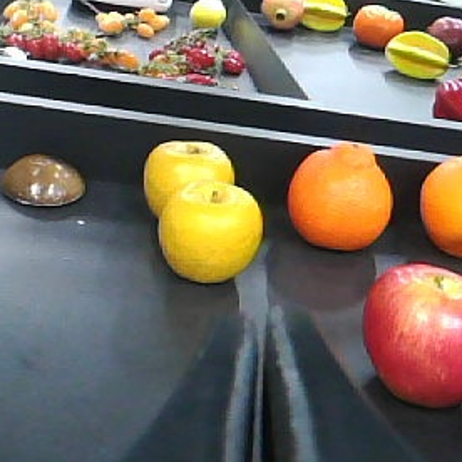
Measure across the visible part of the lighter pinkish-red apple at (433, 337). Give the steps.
True span ≈ 9.4 cm
Edge pixels: (417, 403), (450, 270)
Span in pixels = √((450 − 417)² + (403 − 270)²) = 137 px
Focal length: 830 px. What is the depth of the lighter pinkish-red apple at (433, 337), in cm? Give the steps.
Depth = focal length × true span / span in pixels = 830 × 9.4 / 137 = 56.9 cm
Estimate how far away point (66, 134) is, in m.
0.80
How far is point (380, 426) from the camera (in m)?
0.09
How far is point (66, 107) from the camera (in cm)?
79.5
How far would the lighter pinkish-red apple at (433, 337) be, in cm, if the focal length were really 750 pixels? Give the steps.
Depth = focal length × true span / span in pixels = 750 × 9.4 / 137 = 51.5 cm
